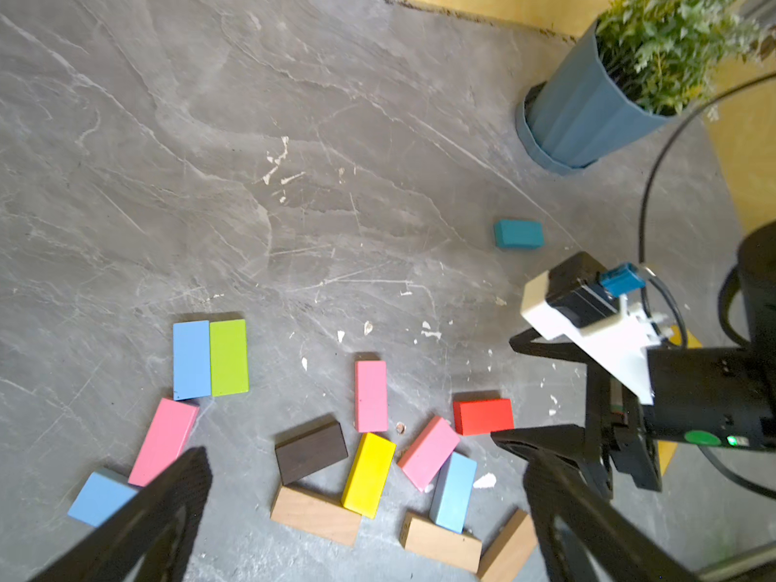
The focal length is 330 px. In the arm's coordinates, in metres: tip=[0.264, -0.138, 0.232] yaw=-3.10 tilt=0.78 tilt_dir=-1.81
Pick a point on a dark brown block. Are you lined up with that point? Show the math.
Dark brown block: at (308, 453)
Going straight down, the gripper lands at: (298, 409)
Offset right in the picture ≈ 0.010 m
Offset up in the picture ≈ -0.033 m
Picture right, in the arm's axes = (cos(yaw), sin(yaw)) = (cos(-3.10), sin(-3.10)) = (-0.999, -0.042)
Picture up, in the arm's axes = (-sin(yaw), cos(yaw)) = (0.042, -0.999)
Move = offset right × picture right + offset up × picture up = 0.010 × (-0.999, -0.042) + (-0.033) × (0.042, -0.999) = (-0.011, 0.033) m
Goal = tip + move = (0.264, -0.138) + (-0.011, 0.033) = (0.253, -0.105) m
Distance to move = √((-0.011)² + 0.033²) = 0.035 m
Lined up (within 0.02 m)? 0.035 ≥ 0.02, so no
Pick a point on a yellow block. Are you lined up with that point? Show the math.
Yellow block: at (367, 479)
Going straight down, the gripper lands at: (298, 409)
Offset right in the picture ≈ 0.063 m
Offset up in the picture ≈ -0.057 m
Picture right, in the arm's axes = (cos(yaw), sin(yaw)) = (cos(-3.10), sin(-3.10)) = (-0.999, -0.042)
Picture up, in the arm's axes = (-sin(yaw), cos(yaw)) = (0.042, -0.999)
Move = offset right × picture right + offset up × picture up = 0.063 × (-0.999, -0.042) + (-0.057) × (0.042, -0.999) = (-0.065, 0.054) m
Goal = tip + move = (0.264, -0.138) + (-0.065, 0.054) = (0.199, -0.084) m
Distance to move = √((-0.065)² + 0.054²) = 0.085 m
Lined up (within 0.02 m)? 0.085 ≥ 0.02, so no
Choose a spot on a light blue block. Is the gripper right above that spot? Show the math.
Light blue block: at (458, 473)
Going straight down, the gripper lands at: (298, 409)
Offset right in the picture ≈ 0.154 m
Offset up in the picture ≈ -0.057 m
Picture right, in the arm's axes = (cos(yaw), sin(yaw)) = (cos(-3.10), sin(-3.10)) = (-0.999, -0.042)
Picture up, in the arm's axes = (-sin(yaw), cos(yaw)) = (0.042, -0.999)
Move = offset right × picture right + offset up × picture up = 0.154 × (-0.999, -0.042) + (-0.057) × (0.042, -0.999) = (-0.156, 0.050) m
Goal = tip + move = (0.264, -0.138) + (-0.156, 0.050) = (0.108, -0.088) m
Distance to move = √((-0.156)² + 0.050²) = 0.164 m
Lined up (within 0.02 m)? 0.164 ≥ 0.02, so no
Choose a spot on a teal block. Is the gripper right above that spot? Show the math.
Teal block: at (516, 234)
Going straight down, the gripper lands at: (298, 409)
Offset right in the picture ≈ 0.254 m
Offset up in the picture ≈ 0.185 m
Picture right, in the arm's axes = (cos(yaw), sin(yaw)) = (cos(-3.10), sin(-3.10)) = (-0.999, -0.042)
Picture up, in the arm's axes = (-sin(yaw), cos(yaw)) = (0.042, -0.999)
Move = offset right × picture right + offset up × picture up = 0.254 × (-0.999, -0.042) + 0.185 × (0.042, -0.999) = (-0.246, -0.195) m
Goal = tip + move = (0.264, -0.138) + (-0.246, -0.195) = (0.018, -0.333) m
Distance to move = √((-0.246)² + (-0.195)²) = 0.314 m
Lined up (within 0.02 m)? 0.314 ≥ 0.02, so no
